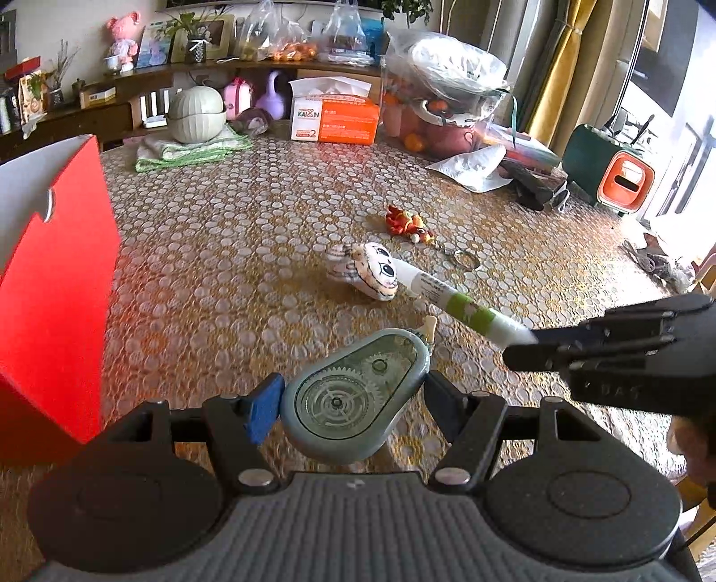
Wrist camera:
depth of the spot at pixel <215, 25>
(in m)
The photo places the spot at pixel <215, 25> at a depth of 1.210 m.
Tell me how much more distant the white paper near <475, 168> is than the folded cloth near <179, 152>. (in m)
The difference in camera distance, the white paper near <475, 168> minus the folded cloth near <179, 152>, is 0.081 m.
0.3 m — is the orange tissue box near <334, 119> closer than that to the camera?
nope
